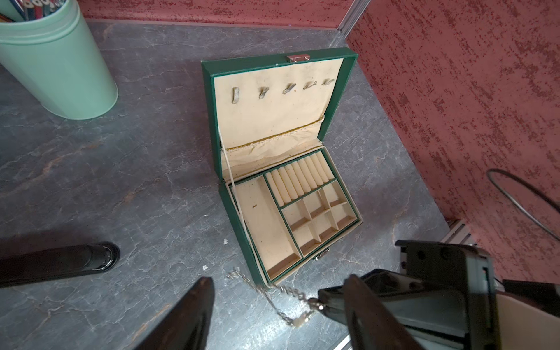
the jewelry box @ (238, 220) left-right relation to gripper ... Left
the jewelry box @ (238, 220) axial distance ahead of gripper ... 0.18 m
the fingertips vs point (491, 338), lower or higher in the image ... Higher
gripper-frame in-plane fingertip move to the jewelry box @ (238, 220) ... Left: 0.06 m; down: 0.11 m
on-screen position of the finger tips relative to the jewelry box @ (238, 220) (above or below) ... Below
